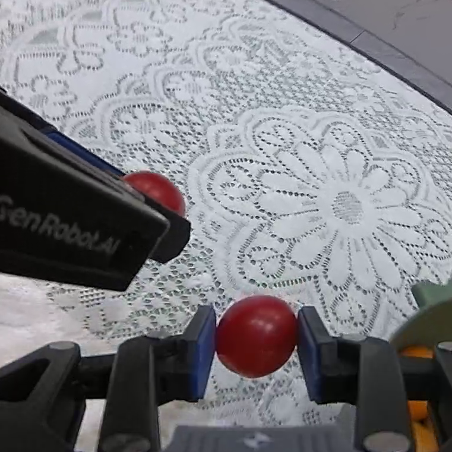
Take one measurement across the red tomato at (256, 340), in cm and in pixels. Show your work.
True size ≈ 2.8 cm
Edges: (256, 296), (256, 377)
Size in the image = 377 − 296 = 81 px
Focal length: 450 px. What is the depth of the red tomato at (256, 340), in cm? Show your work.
Depth = focal length × true size / size in the image = 450 × 2.8 / 81 = 15.6 cm
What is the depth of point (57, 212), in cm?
6.9
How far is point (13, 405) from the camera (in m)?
0.061
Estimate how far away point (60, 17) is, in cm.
41.6
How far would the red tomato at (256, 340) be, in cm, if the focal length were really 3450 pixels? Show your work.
Depth = focal length × true size / size in the image = 3450 × 2.8 / 81 = 119.3 cm
